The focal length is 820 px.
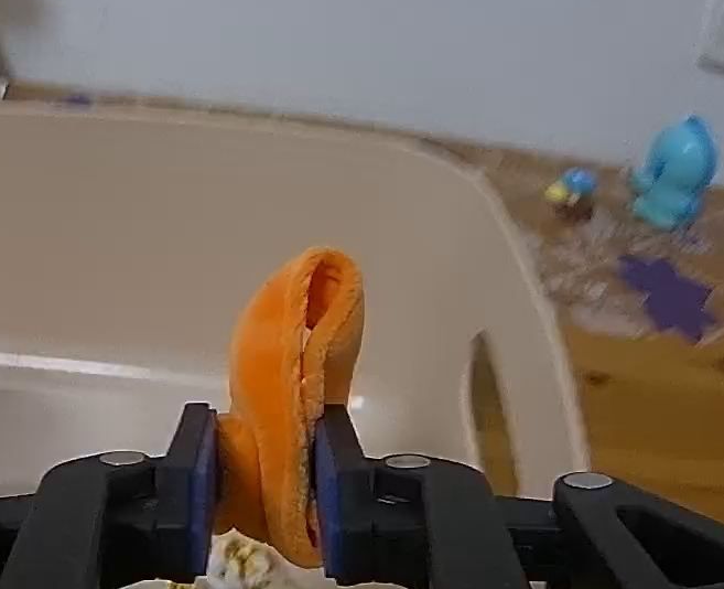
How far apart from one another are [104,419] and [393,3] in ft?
1.125

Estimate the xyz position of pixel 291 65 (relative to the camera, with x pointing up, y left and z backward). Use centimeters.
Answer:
(15.9, 4.8, -55.7)

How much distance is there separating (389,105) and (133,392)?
314mm

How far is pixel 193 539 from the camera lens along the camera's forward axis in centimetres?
9.4

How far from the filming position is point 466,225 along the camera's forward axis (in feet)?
0.905

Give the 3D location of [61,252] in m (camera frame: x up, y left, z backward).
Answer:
(0.016, 0.119, -0.312)

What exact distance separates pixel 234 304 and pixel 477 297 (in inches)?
4.17

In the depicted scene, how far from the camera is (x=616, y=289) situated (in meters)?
0.449

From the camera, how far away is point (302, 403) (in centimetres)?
13.3

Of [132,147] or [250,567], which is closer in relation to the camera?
[250,567]

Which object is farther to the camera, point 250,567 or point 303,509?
point 250,567

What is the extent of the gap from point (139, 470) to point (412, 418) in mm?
226

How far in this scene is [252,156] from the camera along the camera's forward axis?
29.3 cm

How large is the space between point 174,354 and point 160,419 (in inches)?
1.18

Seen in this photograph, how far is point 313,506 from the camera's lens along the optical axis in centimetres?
12.3

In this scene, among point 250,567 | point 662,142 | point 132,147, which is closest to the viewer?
point 250,567

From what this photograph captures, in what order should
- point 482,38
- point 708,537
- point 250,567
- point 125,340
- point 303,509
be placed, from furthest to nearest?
point 482,38, point 125,340, point 250,567, point 303,509, point 708,537

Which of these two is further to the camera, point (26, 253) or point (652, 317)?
point (652, 317)

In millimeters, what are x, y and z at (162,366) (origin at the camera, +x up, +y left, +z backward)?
(-31, 84, -342)

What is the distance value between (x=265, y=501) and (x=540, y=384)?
0.339 feet

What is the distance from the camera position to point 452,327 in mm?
286

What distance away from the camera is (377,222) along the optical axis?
0.304 meters

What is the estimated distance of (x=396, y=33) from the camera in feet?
1.761
